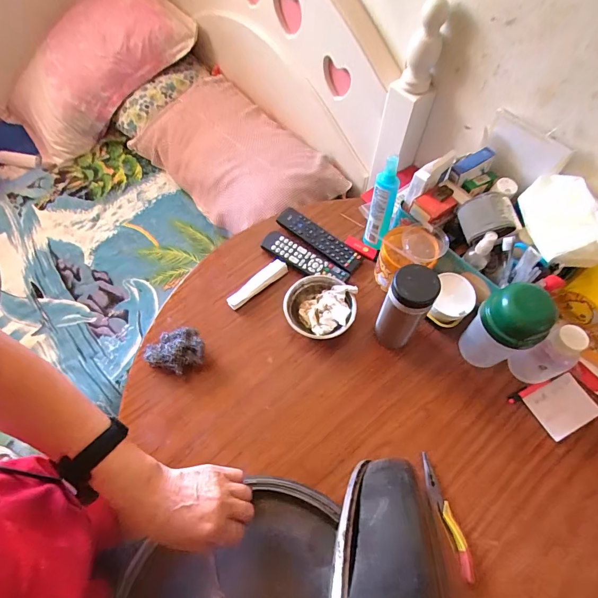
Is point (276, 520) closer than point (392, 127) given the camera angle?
Yes

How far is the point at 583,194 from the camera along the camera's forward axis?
1.718ft

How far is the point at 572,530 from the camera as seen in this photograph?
507 millimetres

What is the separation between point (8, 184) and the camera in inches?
45.82

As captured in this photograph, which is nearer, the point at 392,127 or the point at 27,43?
the point at 392,127

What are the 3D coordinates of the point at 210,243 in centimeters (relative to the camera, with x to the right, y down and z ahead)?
(-25.3, -15.9, 104.0)

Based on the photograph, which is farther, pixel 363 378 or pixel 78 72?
pixel 78 72

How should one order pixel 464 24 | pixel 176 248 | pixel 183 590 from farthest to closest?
pixel 176 248
pixel 464 24
pixel 183 590

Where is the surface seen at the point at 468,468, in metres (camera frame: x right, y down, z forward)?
(0.255, 0.255, 0.547)

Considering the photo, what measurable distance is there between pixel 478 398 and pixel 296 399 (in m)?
0.298

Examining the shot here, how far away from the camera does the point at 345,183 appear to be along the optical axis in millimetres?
927

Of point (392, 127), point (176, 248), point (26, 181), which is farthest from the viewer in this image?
point (26, 181)

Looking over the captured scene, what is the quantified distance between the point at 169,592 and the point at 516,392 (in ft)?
1.885

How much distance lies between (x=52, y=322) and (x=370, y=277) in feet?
2.739

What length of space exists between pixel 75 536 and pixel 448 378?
0.550 metres

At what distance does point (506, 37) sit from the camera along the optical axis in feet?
1.910

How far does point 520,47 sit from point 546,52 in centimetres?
4.5

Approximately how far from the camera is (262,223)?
746 millimetres

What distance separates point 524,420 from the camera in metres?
0.576

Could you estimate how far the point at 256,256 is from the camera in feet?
2.333

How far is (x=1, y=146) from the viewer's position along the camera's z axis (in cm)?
122.5

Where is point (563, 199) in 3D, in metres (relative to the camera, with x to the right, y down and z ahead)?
(0.397, -0.149, 0.545)

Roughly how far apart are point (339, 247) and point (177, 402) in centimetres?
40.5
